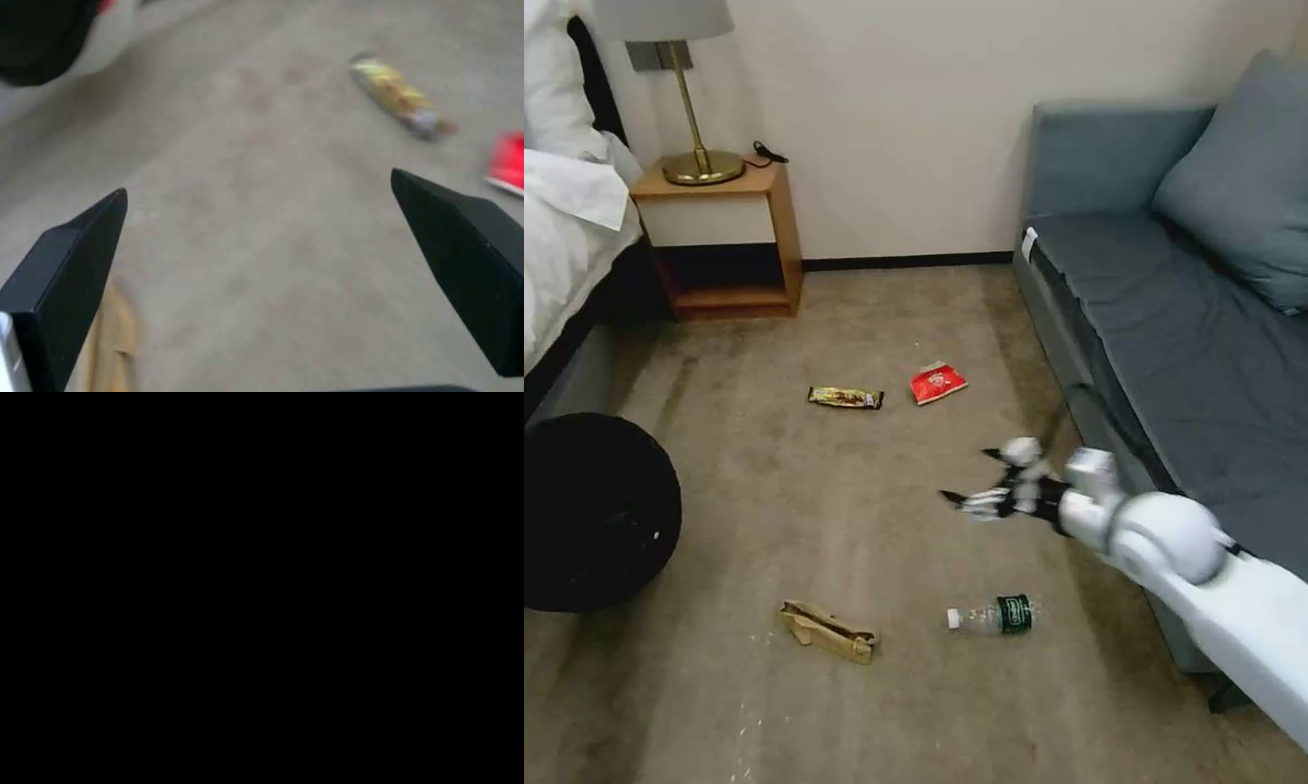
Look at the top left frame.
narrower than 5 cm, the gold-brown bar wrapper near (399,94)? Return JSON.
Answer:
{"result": false}
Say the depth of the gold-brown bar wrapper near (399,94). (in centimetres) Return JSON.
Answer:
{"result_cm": 64.9}
